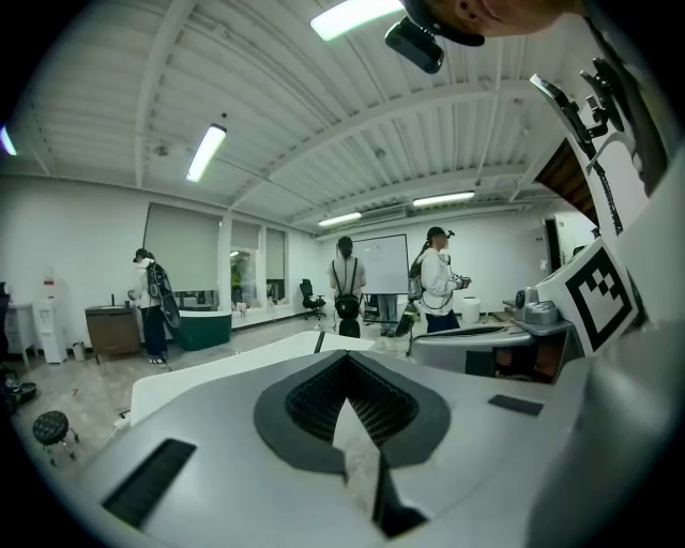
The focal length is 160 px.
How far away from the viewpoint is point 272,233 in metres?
4.176

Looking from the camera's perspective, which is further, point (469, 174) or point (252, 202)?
point (252, 202)

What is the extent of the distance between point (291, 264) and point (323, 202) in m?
2.015

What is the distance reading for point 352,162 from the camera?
2.263 meters

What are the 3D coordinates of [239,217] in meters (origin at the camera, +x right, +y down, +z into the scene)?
(-2.471, -1.267, 3.260)

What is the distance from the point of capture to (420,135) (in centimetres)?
163.0

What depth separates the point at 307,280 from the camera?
15.418ft

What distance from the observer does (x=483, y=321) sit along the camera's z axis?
287.1 centimetres

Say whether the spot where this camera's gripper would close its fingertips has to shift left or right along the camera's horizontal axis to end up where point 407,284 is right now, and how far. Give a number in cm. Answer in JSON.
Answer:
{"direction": "right", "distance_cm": 88.7}

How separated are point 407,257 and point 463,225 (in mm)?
2668

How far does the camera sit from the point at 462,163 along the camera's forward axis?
205.2 centimetres

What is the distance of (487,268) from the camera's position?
323.0cm

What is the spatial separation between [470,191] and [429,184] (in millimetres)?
799

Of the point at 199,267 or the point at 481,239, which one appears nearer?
the point at 199,267

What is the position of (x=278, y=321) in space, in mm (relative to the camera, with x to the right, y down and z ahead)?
(-1744, 1297, 3949)

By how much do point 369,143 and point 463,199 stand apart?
287.6 cm

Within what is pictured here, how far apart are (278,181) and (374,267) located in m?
2.308

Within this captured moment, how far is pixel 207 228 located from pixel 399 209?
433.5cm

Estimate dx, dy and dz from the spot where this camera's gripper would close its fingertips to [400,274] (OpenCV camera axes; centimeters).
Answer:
(80.4, -1.8, 219.3)

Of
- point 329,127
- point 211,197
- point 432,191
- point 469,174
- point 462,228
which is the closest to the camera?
point 329,127

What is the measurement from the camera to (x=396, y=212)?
12.071 ft

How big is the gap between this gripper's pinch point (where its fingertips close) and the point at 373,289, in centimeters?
244.2

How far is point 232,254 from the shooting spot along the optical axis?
3.217 m

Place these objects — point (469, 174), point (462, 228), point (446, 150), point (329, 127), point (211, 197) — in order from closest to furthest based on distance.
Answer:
point (329, 127) < point (446, 150) < point (469, 174) < point (211, 197) < point (462, 228)

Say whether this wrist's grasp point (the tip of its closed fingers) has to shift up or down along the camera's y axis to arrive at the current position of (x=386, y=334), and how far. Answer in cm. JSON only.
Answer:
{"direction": "down", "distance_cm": 110.2}

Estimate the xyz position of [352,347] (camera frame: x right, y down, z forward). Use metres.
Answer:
(0.058, 0.617, 1.252)

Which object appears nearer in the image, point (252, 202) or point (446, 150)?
point (446, 150)
